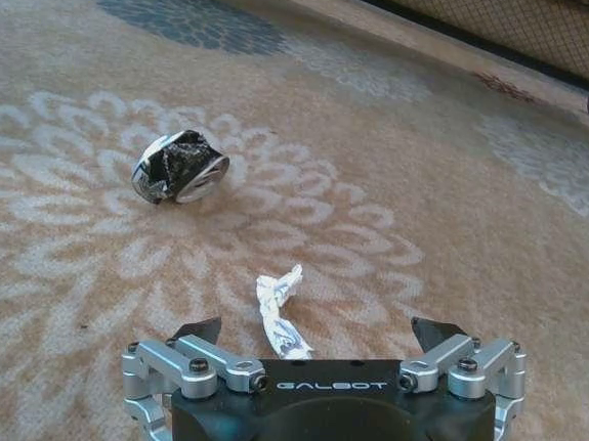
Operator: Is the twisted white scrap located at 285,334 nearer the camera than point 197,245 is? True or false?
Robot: true
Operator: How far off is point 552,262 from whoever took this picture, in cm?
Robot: 44.8 centimeters
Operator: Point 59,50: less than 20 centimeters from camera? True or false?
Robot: false
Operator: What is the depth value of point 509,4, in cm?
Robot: 151.8 centimeters
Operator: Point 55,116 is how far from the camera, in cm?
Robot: 38.9 centimeters
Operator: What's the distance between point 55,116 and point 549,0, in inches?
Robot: 68.7 inches
